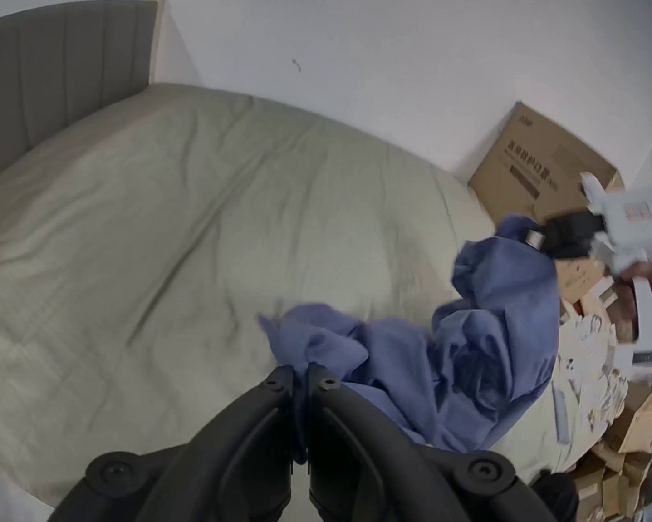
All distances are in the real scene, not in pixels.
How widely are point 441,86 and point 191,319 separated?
1.142 metres

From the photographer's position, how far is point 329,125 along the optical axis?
847mm

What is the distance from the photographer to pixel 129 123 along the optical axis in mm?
457

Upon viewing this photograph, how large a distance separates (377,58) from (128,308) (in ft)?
3.470

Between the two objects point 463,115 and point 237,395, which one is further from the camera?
point 463,115

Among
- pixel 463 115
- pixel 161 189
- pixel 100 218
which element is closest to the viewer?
pixel 100 218

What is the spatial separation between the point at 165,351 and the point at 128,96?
902mm

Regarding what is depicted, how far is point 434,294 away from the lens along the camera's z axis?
431mm

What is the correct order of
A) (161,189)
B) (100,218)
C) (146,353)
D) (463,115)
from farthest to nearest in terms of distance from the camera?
(463,115) > (161,189) > (100,218) > (146,353)

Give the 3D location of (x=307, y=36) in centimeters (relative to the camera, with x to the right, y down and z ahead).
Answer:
(-4.2, -81.1, 69.9)

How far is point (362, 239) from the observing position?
1.472 ft

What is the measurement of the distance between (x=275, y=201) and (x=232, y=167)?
12.6 centimetres

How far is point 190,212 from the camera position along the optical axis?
1.121 feet

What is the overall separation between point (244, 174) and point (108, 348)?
37.1cm

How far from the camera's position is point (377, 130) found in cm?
98.0

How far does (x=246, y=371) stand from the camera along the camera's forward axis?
9.24 inches

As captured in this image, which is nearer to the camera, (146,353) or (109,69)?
(146,353)

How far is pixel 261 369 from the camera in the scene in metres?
0.242

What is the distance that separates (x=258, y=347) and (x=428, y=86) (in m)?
1.088

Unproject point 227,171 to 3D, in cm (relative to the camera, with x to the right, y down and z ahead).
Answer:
(-18.2, -16.9, 44.1)

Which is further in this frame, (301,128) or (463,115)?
(463,115)

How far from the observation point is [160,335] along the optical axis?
22.0 centimetres

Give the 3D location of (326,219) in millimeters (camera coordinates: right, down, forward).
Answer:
(1, -73, 448)
